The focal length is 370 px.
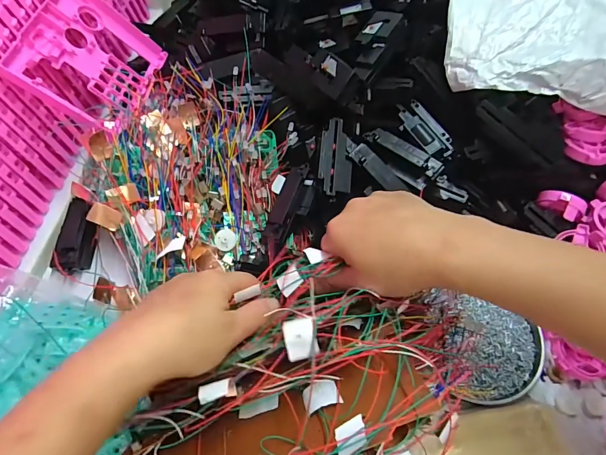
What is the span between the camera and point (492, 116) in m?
0.384

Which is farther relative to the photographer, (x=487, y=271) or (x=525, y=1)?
(x=525, y=1)

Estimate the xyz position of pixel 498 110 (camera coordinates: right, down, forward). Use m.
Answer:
(0.204, -0.121, 0.382)

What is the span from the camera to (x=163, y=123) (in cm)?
41.5

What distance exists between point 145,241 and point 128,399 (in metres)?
0.219

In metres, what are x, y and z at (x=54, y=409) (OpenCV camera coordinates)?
(-0.118, 0.087, 0.180)

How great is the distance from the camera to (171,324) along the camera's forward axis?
223 mm

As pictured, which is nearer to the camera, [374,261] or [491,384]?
[374,261]

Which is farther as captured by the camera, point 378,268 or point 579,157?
point 579,157

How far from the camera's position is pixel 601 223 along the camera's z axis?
1.302 feet

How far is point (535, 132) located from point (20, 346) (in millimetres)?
536

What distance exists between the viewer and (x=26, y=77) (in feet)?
1.263

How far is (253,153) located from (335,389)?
0.852 ft

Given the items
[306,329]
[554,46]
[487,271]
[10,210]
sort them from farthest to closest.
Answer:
[10,210] > [554,46] > [306,329] > [487,271]

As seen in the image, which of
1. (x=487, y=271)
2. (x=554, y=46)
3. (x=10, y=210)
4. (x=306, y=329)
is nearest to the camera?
(x=487, y=271)

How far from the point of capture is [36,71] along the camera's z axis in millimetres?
421

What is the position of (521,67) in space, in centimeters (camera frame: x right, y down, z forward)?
(22.4, -16.4, 37.4)

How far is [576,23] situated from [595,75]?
6.1 cm

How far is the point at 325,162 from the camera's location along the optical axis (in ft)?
1.320

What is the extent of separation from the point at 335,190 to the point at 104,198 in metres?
0.248

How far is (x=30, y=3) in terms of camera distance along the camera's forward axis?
1.321 feet

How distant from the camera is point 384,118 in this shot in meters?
0.453

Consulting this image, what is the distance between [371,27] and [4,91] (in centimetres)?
40.2
